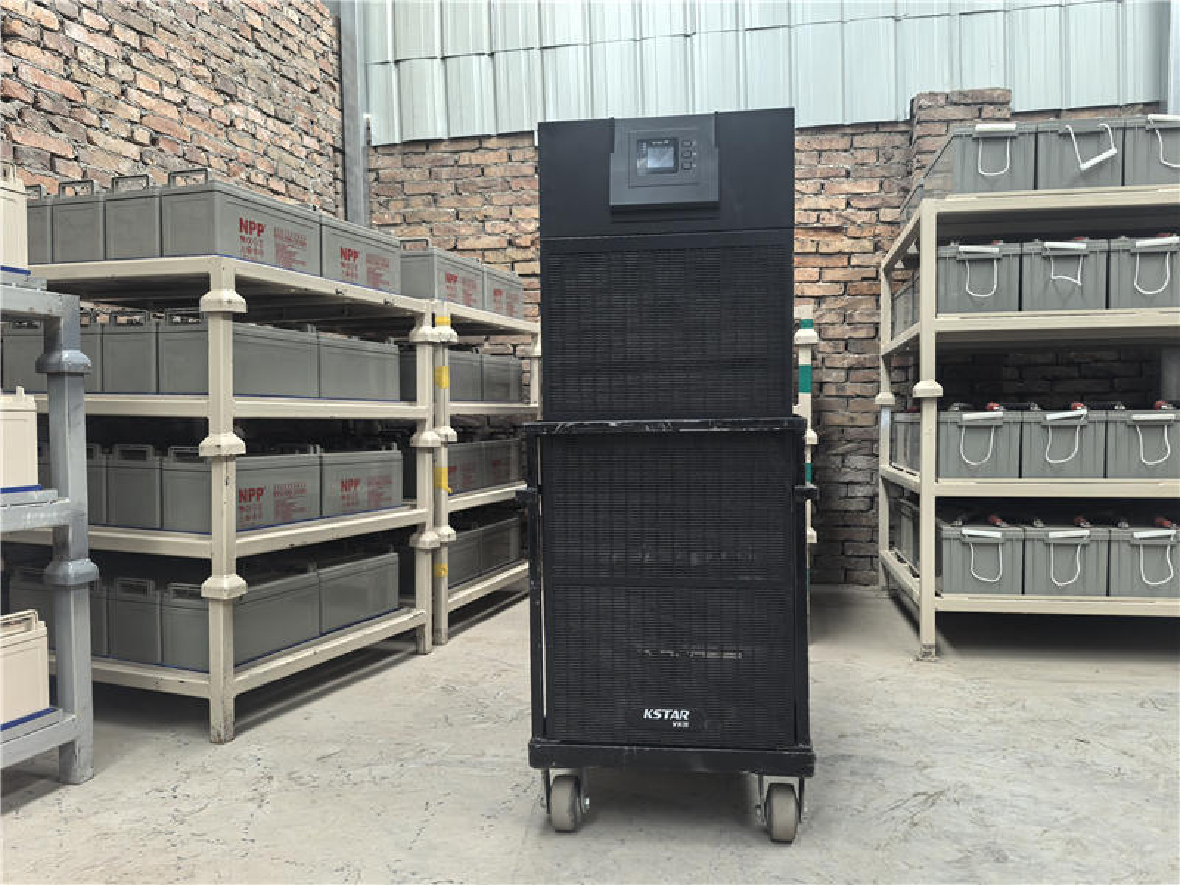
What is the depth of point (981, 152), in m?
2.76
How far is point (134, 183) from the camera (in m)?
2.18
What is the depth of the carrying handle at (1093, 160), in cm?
272.4
